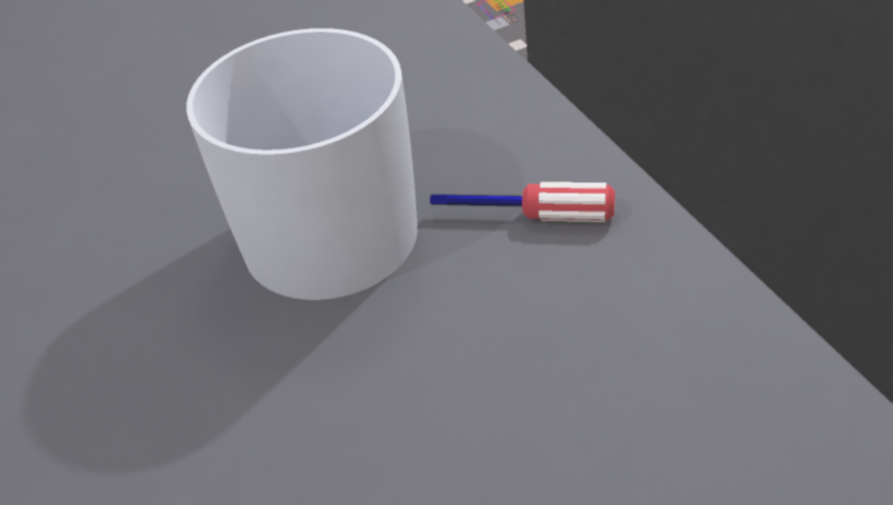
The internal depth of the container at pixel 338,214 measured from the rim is 104 millimeters.
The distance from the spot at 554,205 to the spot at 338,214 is 129 millimeters.
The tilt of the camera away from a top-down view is 47 deg.
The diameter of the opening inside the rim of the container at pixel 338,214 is 107 millimeters.
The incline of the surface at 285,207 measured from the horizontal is 88 deg.
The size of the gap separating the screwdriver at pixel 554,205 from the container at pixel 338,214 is 9 millimeters.
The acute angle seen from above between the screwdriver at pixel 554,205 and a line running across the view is 9 deg.
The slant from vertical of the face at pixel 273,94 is 2 deg.
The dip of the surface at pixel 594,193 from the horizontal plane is 9 deg.
